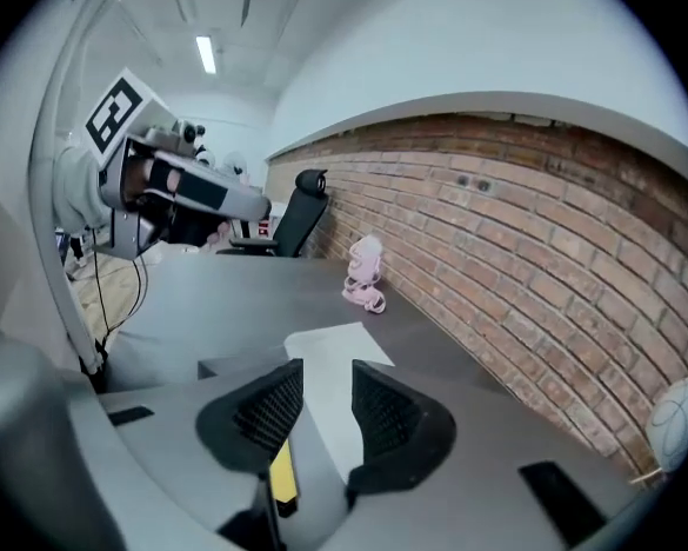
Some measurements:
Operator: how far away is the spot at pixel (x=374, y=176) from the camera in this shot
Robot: 79.6 centimetres
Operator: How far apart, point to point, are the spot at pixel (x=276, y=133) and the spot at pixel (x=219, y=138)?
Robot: 159.3 centimetres
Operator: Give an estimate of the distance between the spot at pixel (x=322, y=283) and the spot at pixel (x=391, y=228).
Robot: 37.8 centimetres
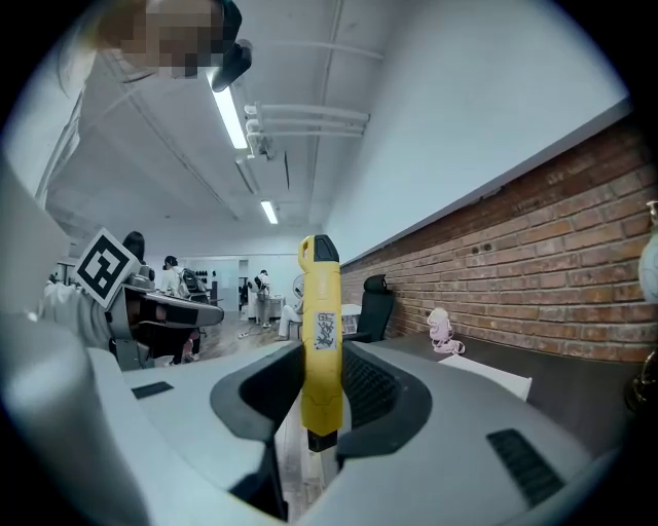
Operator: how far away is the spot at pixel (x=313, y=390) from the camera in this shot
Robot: 9.4 centimetres
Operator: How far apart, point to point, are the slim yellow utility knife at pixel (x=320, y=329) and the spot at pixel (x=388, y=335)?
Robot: 157.9 centimetres
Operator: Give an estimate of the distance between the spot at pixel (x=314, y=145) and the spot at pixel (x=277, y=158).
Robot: 59.4 centimetres
